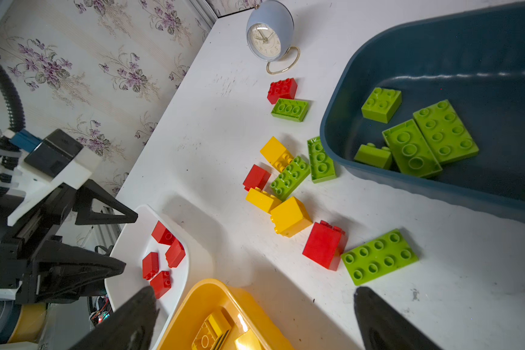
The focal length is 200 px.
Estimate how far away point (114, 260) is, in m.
0.23
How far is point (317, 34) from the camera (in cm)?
39.6
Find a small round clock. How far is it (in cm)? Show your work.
Pixel: (270, 23)
Opposite edges: (247, 42), (293, 32)
Span in the image = √((293 - 247)² + (42 - 32)²) = 47 px
Actual span ≈ 8.7 cm
Distance from the camera = focal length · actual span / span in the image = 200 · 8.7 / 47 = 37.0 cm
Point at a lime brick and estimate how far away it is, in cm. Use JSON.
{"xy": [416, 161], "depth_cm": 21.6}
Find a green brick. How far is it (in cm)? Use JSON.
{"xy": [383, 255], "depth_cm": 20.6}
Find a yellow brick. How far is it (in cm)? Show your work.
Pixel: (290, 218)
Opposite edges: (274, 227), (305, 208)
Span in the image = √((305 - 274)² + (227 - 208)²) = 36 px
Actual span ≈ 4.5 cm
Distance from the camera = focal length · actual span / span in the image = 200 · 4.5 / 36 = 25.0 cm
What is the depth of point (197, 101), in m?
0.58
